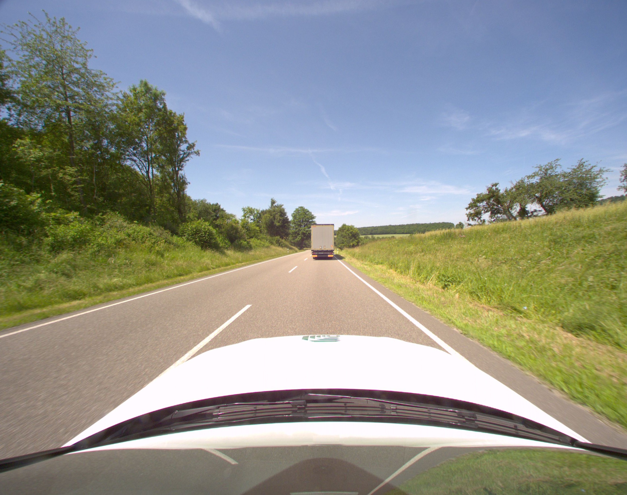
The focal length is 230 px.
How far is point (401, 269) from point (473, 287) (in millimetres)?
5832

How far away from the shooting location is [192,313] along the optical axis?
18.0ft

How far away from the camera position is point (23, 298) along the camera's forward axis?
6343 mm

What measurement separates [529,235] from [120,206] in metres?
32.9

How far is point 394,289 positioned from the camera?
776cm

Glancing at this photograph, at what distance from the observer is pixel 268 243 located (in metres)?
52.4

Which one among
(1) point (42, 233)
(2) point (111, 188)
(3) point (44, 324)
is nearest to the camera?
(3) point (44, 324)

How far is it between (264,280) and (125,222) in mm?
16034

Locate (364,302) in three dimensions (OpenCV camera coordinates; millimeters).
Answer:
(1250, 1504, 6342)

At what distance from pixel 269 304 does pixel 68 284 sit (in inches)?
283

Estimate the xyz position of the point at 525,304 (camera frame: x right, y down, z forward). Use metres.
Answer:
(4.62, 1.28, 5.22)

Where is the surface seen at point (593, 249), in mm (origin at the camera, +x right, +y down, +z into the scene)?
(8202, 100, 6985)

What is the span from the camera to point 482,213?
134ft

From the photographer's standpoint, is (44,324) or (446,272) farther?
(446,272)

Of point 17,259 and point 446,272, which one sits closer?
point 446,272

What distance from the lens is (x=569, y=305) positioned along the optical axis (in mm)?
4412

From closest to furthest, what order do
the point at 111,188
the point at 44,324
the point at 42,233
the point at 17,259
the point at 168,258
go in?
1. the point at 44,324
2. the point at 17,259
3. the point at 42,233
4. the point at 168,258
5. the point at 111,188

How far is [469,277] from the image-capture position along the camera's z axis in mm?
7274

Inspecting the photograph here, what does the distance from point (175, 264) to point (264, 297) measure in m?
9.53

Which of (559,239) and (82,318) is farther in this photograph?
(559,239)

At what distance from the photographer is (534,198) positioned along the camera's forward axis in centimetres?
3292

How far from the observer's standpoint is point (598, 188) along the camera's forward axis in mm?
31006

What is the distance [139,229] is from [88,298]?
12.3 m
